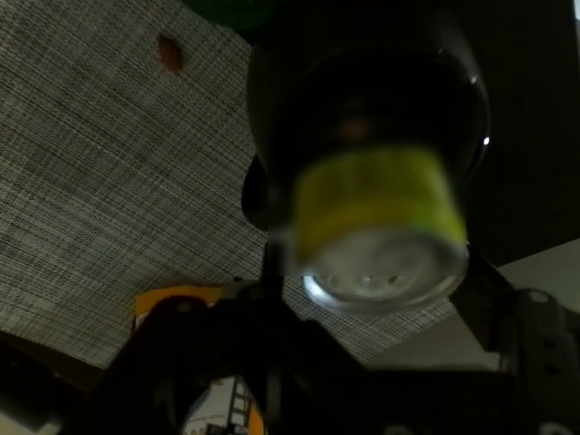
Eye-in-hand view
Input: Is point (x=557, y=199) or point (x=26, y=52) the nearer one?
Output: Should be point (x=26, y=52).
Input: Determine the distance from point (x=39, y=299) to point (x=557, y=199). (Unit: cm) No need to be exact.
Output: My estimate is 42 cm.
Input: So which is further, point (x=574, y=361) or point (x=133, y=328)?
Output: Point (x=133, y=328) is further.
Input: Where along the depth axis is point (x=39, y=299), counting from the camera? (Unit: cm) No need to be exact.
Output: Somewhere near 37 cm.
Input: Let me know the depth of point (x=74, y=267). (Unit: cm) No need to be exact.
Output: 35 cm.
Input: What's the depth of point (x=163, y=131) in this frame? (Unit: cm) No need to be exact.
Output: The camera is 29 cm from point (x=163, y=131).
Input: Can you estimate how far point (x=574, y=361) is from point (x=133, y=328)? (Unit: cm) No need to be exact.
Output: It's about 36 cm.
